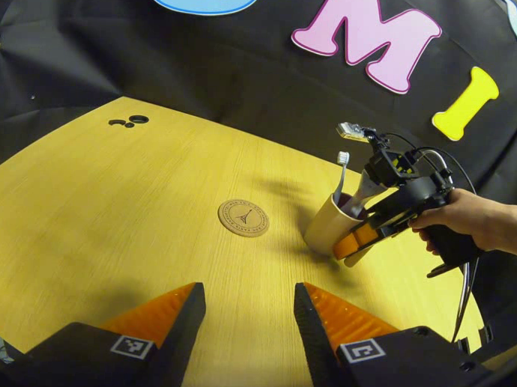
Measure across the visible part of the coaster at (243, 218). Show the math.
True span ≈ 8.9 cm
Opposite edges: (218, 209), (267, 226)
Span in pixels = √((267 − 218)² + (226 − 209)²) = 52 px
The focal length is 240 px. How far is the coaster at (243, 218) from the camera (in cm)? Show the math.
Distance from the camera = focal length × true span / span in pixels = 240 × 8.9 / 52 = 41.1 cm
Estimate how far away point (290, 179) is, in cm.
56.5
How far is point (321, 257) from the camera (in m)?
0.377
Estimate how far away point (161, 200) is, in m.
0.361
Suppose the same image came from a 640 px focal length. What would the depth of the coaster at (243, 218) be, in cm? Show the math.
Distance from the camera = focal length × true span / span in pixels = 640 × 8.9 / 52 = 109.5 cm
